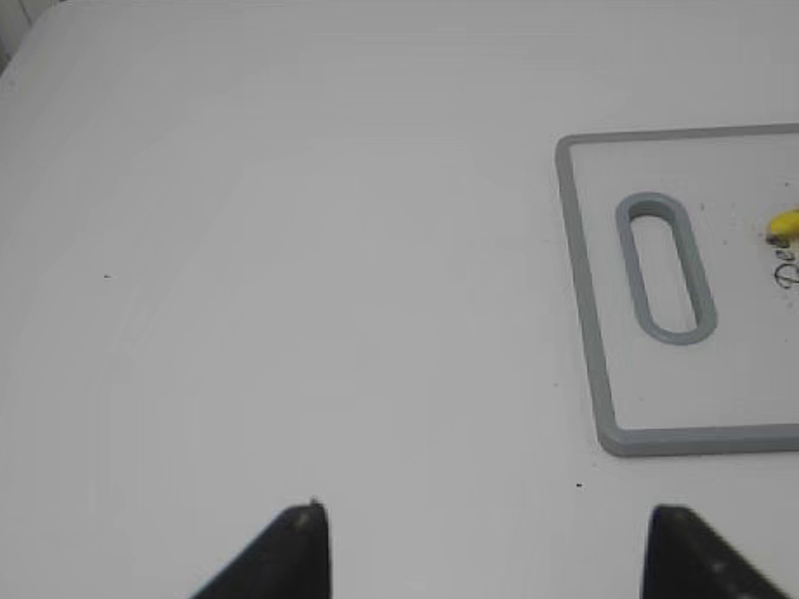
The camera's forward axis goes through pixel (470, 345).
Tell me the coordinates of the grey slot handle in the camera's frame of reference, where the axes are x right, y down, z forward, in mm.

95, -80, 488

